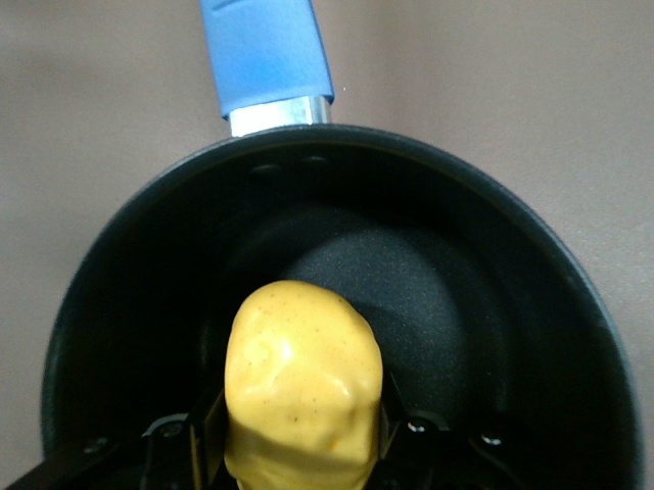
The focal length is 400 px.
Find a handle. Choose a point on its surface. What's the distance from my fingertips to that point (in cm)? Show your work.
Where the fingertips would meet: pixel (303, 390), depth ≈ 16.4 cm
Handle: pixel (266, 51), depth ≈ 11.8 cm
Ahead = object depth - fingertip depth = 11.8 - 16.4 = -4.6 cm
Right of the fingertips ≈ -0.8 cm
Down from the fingertips ≈ -11.8 cm
Straight-line distance = √(ahead² + right² + down²) = √((-4.6)² + (-0.8)² + (-11.8)²) = 12.7 cm
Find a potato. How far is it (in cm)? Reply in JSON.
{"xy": [301, 379], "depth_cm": 12.0}
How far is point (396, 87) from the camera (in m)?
0.193
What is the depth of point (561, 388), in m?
0.124
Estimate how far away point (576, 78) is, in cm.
17.7
